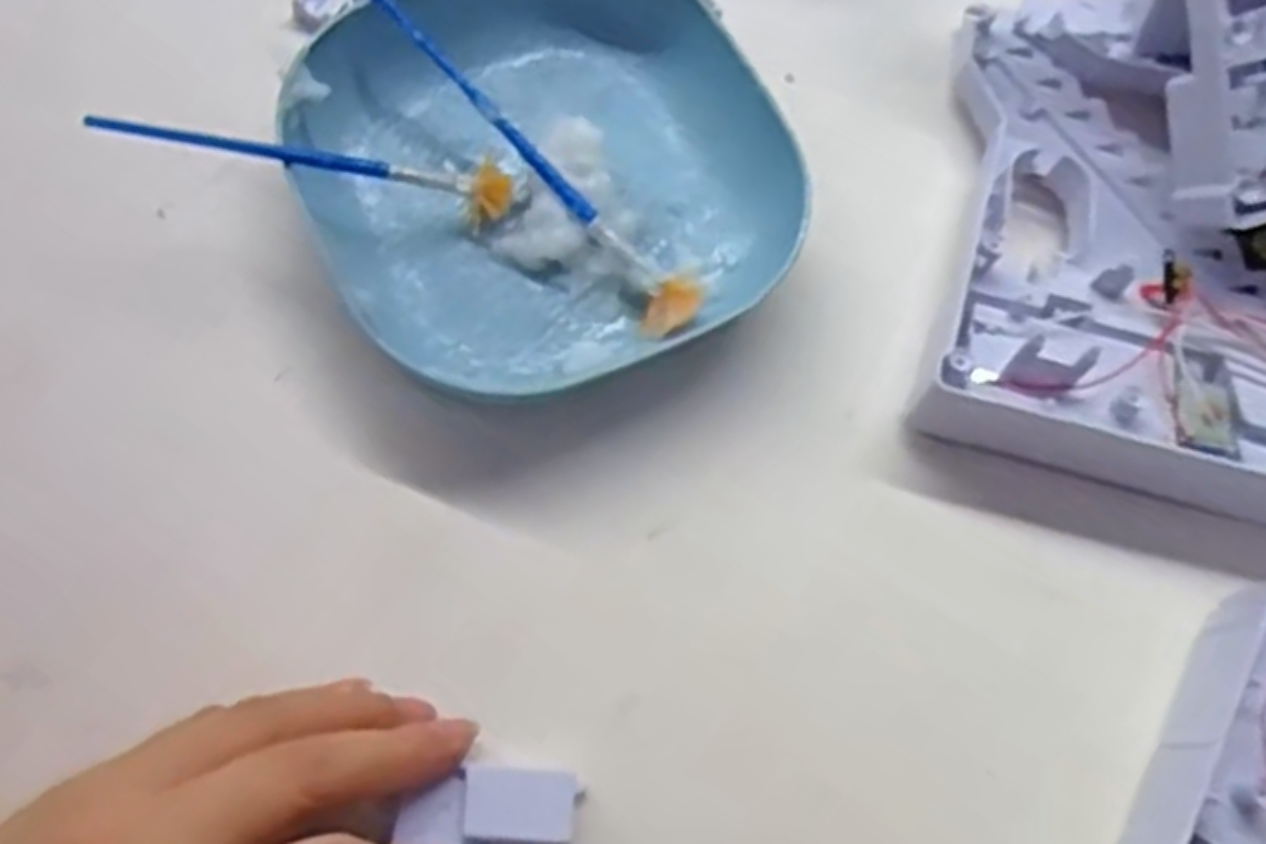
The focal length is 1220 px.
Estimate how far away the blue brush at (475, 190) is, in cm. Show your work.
Opposite edges: (85, 128), (517, 179)
True span across the line of sight ≈ 12.5 cm
Span in the image = √((517 - 85)² + (179 - 128)²) = 435 px
Distance = focal length · true span / span in the image = 1220 · 12.5 / 435 = 35.1 cm
